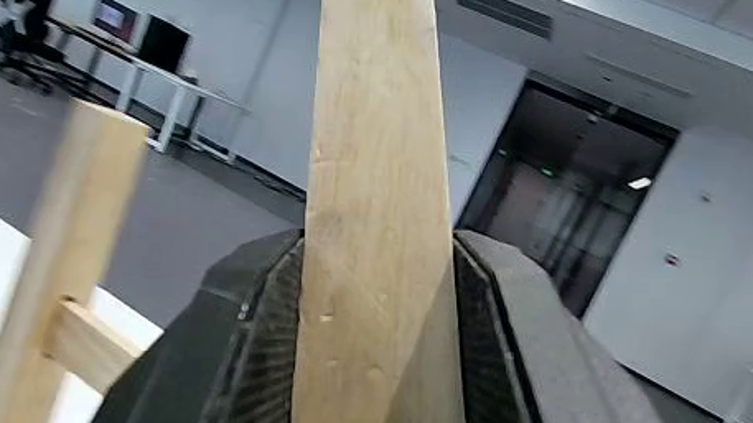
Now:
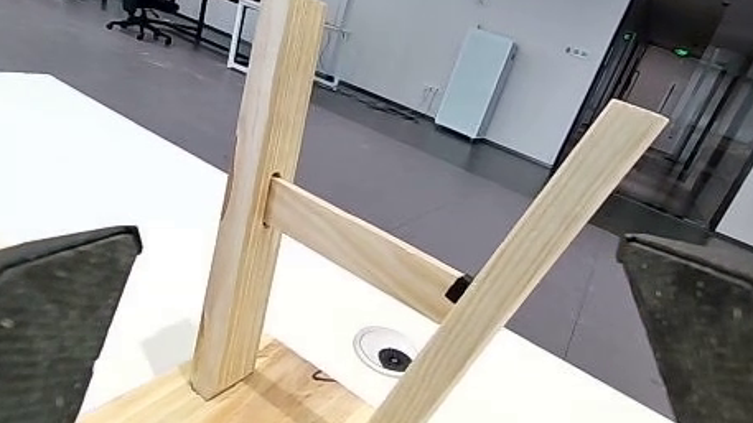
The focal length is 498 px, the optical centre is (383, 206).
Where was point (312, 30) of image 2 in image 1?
[134, 158]
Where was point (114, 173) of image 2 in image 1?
out of view
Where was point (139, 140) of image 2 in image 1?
out of view
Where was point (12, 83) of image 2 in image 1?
out of view
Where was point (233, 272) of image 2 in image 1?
out of view
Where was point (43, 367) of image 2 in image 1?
on the gripper
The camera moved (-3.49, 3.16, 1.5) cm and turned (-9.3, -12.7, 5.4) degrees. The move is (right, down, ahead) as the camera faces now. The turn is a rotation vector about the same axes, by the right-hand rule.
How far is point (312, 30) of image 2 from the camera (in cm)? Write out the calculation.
Same point in image 1: (134, 158)
Lens distortion: small
Corrected for the turn = (134, 158) rotated by (9.3, 12.7, -5.4) degrees = (249, 99)
Parallax in y = 99 - 30 = 69 px
Pixels from centre = 99 - 206 = -107 px
Depth = (focal length × move down - pixels from centre × move ahead) / parallax = (498 × 3.16 - (-107) × 1.5) / 69 = (1573.68 - (-160.5)) / 69 = 1734.18 / 69 = 25.1 cm
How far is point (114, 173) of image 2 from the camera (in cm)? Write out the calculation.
Same point in image 1: out of view, so can't triangulate
Depth by eye ≈ 52.3 cm
